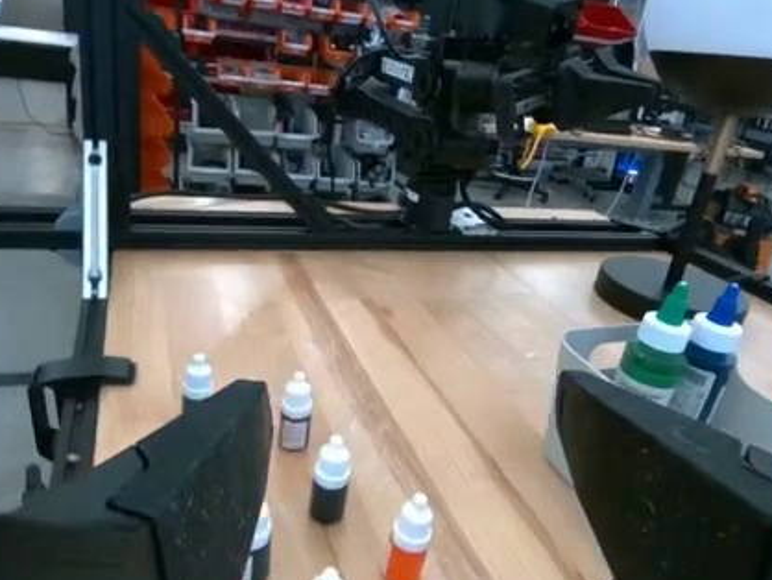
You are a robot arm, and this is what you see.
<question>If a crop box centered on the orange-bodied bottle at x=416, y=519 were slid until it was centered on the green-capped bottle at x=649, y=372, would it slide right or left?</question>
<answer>right</answer>
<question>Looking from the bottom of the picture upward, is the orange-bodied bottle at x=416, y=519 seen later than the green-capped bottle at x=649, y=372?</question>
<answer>no</answer>
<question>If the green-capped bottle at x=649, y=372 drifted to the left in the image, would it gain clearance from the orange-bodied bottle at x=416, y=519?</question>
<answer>no</answer>
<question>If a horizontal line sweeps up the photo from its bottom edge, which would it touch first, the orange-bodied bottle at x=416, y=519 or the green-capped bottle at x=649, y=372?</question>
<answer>the orange-bodied bottle</answer>
